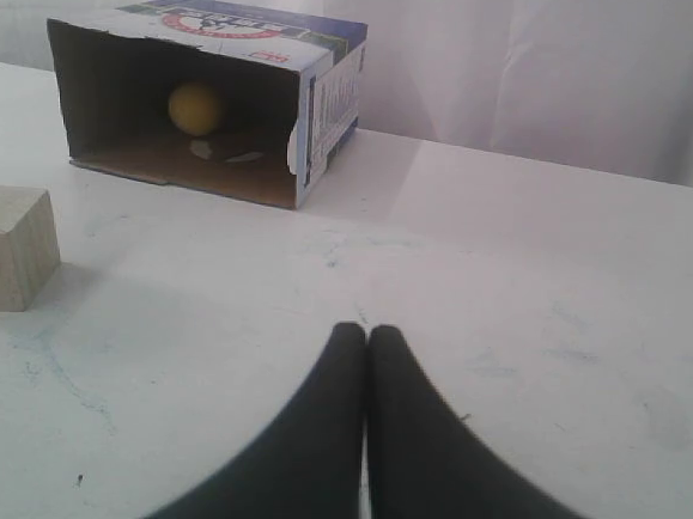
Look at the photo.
### How much jaw opening does the ball require, in millimeters?
The estimated width of the ball is 60mm.

### Tell me the distance from the viewpoint to the ball. (Unit: millimeters)
Seen from the camera, the ball lies at a depth of 679mm.

### Which one is more distant from the lens: the cube or the box?
In this photo, of the cube and the box, the more distant one is the box.

